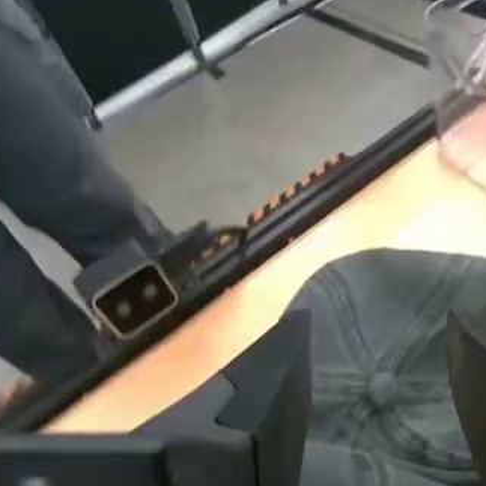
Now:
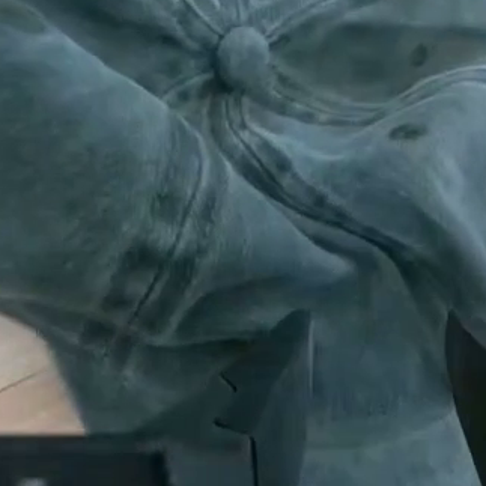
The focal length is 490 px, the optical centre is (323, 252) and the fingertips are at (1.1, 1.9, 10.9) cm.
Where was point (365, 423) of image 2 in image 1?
out of view
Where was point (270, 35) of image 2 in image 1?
[391, 369]
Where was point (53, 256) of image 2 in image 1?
out of view
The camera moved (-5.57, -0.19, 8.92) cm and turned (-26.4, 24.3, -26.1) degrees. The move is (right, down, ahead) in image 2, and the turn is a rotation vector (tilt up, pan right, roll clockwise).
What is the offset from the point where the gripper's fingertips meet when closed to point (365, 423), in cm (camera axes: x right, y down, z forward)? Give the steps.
Match in image 1: out of view, so can't triangulate
Depth: about 13.8 cm
Right of the camera = (x - centre x) * depth / focal length = (365 - 323) * 13.8 / 490 = 1.2 cm
Down from the camera = (y - centre y) * depth / focal length = (423 - 252) * 13.8 / 490 = 4.8 cm
From the fingertips = (right, down, depth) - fingertips = (1.2, 4.8, 13.8) - (1.1, 1.9, 10.9) = (0.1, 2.9, 2.9) cm
Between the fingers? no
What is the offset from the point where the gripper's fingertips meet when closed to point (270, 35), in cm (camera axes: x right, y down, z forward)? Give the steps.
Match in image 1: (391, 369)
Lens distortion: small
With the camera's turn undone = (391, 369) rotated by (26.4, -24.3, 26.1) degrees = (174, 113)
Parallax in x = 174 - 270 = -96 px
Pixels from centre = 174 - 323 = -149 px
Depth = (focal length * move right - pixels from centre * move ahead) / parallax = (490 * (-5.57) - (-149) * 8.92) / (-96) = (-2729.3 - (-1329.08)) / (-96) = -1400.22 / (-96) = 14.6 cm
Right of the camera = (x - centre x) * depth / focal length = (270 - 323) * 14.6 / 490 = -1.6 cm
Down from the camera = (y - centre y) * depth / focal length = (35 - 252) * 14.6 / 490 = -6.5 cm
From the fingertips = (right, down, depth) - fingertips = (-1.6, -6.5, 14.6) - (1.1, 1.9, 10.9) = (-2.7, -8.4, 3.7) cm
Between the fingers? no
